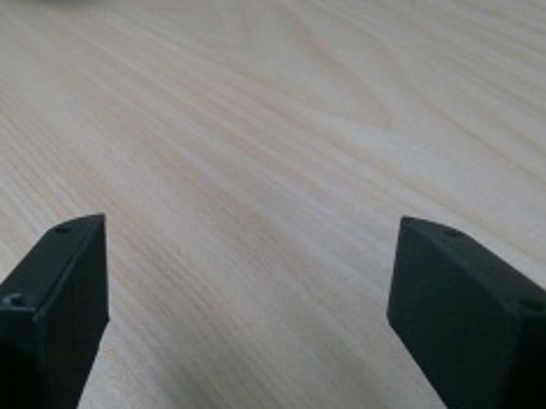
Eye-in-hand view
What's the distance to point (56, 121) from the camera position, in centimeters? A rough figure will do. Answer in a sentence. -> Seen from the camera, point (56, 121) lies at a depth of 16 cm.
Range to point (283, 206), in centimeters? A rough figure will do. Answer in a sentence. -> The distance between the lens and point (283, 206) is 15 cm.
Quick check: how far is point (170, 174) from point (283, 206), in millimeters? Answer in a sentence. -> Going straight from point (170, 174) to point (283, 206) covers 36 mm.
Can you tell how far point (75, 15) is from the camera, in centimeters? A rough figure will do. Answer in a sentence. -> Seen from the camera, point (75, 15) lies at a depth of 19 cm.
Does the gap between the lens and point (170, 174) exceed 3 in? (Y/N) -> Y.
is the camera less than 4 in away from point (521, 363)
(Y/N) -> Y.
